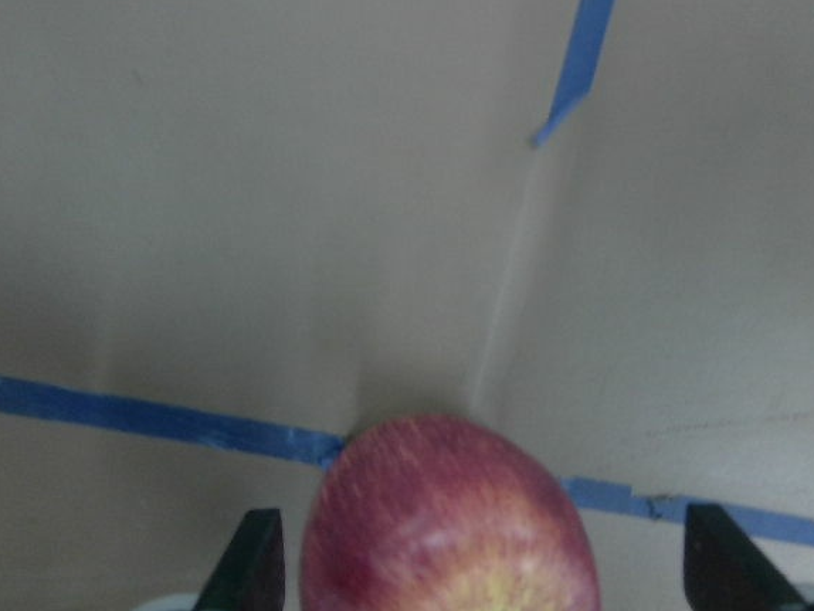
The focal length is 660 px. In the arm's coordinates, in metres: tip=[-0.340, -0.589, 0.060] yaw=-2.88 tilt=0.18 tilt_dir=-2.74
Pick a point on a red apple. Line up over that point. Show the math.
Red apple: at (438, 523)
Where the gripper would land: (433, 437)
Error right in the picture ≈ -0.005 m
Error up in the picture ≈ -0.012 m
Picture right, in the arm's axes = (cos(yaw), sin(yaw)) = (cos(-2.88), sin(-2.88)) = (-0.966, -0.259)
Picture up, in the arm's axes = (-sin(yaw), cos(yaw)) = (0.259, -0.966)
Move = error right × picture right + error up × picture up = -0.005 × (-0.966, -0.259) + (-0.012) × (0.259, -0.966) = (0.002, 0.013) m
Goal = tip + move = (-0.340, -0.589) + (0.002, 0.013) = (-0.338, -0.576) m
Length of the move = √(0.002² + 0.013²) = 0.013 m
Lined up before the move (within 0.02 m)? 0.013 < 0.02, so yes
